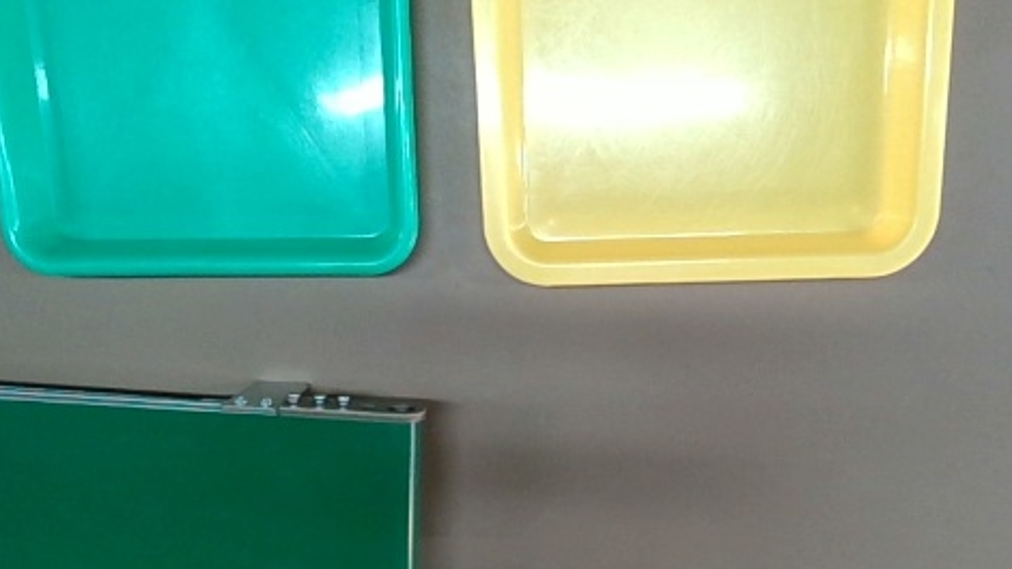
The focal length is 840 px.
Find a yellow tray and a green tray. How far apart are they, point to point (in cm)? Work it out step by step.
Yellow tray: at (711, 44), depth ≈ 48.6 cm
Green tray: at (190, 24), depth ≈ 49.2 cm
Gap across the image ≈ 30.9 cm
Depth gap = 49.2 - 48.6 = 0.6 cm
Distance = √(gap across the image² + depth gap²) = √(30.9² + 0.6²) = 30.9 cm
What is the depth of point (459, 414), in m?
0.54
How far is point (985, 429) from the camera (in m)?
0.54
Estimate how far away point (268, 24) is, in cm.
49.1
